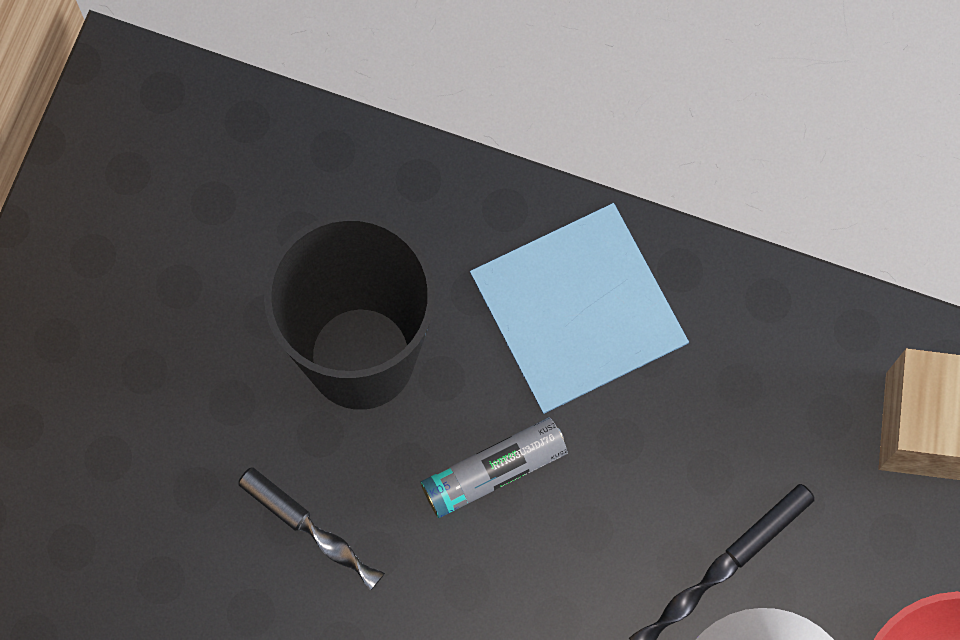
Is the spot at pixel (429, 113) nearer to the point the photo was taken from than the tile @ (578, 308)? Answer yes or no.
no

Is the spot at pixel (900, 421) nearer to the point the photo was taken from than the spot at pixel (755, 9)? Answer yes or no.
yes

Let me know the depth of the spot at pixel (796, 501).
about 0.952 m

